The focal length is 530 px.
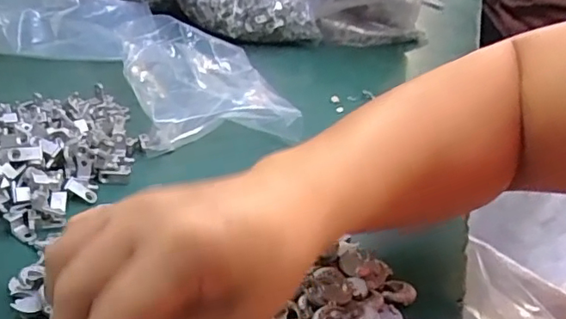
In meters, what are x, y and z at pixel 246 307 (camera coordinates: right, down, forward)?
(-0.015, 0.057, 0.200)

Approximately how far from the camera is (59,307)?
0.602 ft

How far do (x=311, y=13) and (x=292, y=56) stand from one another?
0.056 m

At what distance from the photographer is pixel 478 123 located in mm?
309

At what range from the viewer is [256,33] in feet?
2.130

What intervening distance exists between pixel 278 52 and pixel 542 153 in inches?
15.41

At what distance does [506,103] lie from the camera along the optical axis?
31.3cm

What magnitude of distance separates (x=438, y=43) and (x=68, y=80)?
478mm

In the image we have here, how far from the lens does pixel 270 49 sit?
662 millimetres

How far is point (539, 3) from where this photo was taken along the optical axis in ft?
3.938

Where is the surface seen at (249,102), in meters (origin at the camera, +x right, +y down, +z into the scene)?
(-0.031, -0.046, 0.444)

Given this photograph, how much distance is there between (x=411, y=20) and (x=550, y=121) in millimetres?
449

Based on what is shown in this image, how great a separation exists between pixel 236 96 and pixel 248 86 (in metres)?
0.025

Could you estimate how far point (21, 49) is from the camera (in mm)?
516

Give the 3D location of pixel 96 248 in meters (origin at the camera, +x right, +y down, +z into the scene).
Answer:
(-0.072, 0.034, 0.192)

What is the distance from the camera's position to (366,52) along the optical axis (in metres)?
0.699

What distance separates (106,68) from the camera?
0.546 meters
